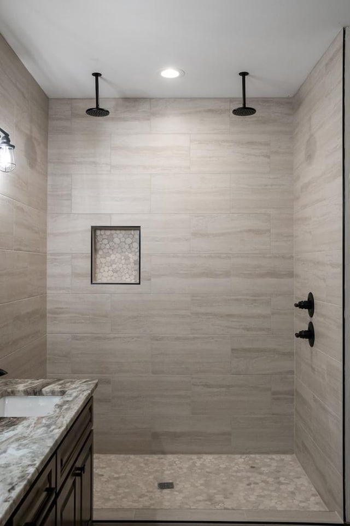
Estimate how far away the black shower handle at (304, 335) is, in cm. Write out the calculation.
Edge pixels: (310, 321), (310, 347)
Real size ≈ 16.9 cm
Apparent size = 347 − 321 = 26 px
Focal length ≈ 430 px
Depth = focal length × real size / apparent size = 430 × 16.9 / 26 = 279.5 cm
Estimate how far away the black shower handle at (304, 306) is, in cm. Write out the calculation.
Edge pixels: (310, 292), (310, 317)
Real size ≈ 16.6 cm
Apparent size = 317 − 292 = 25 px
Depth = focal length × real size / apparent size = 430 × 16.6 / 25 = 285.5 cm
